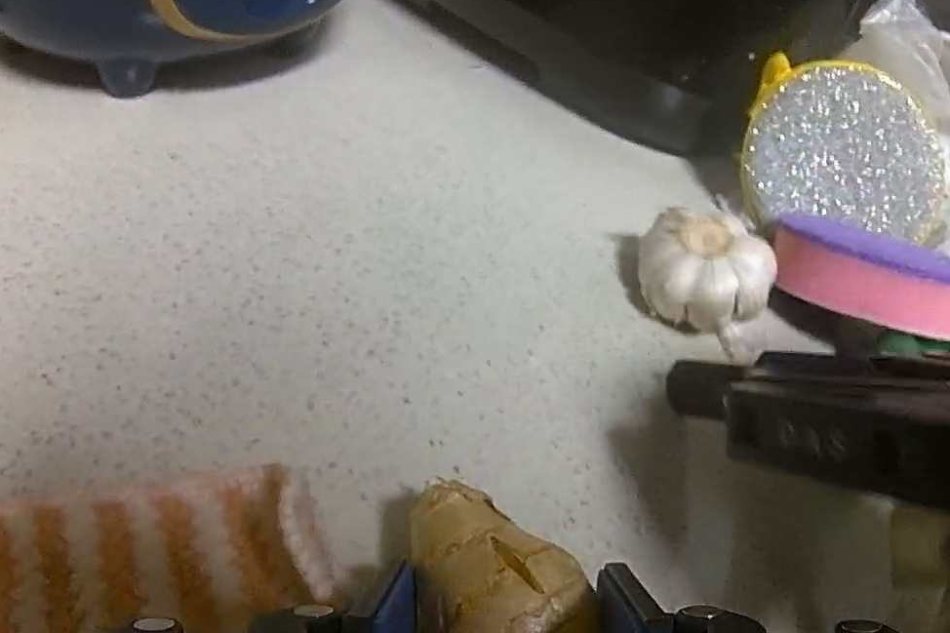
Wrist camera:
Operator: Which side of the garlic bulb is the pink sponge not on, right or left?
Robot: left
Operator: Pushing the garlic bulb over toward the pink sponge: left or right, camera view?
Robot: right
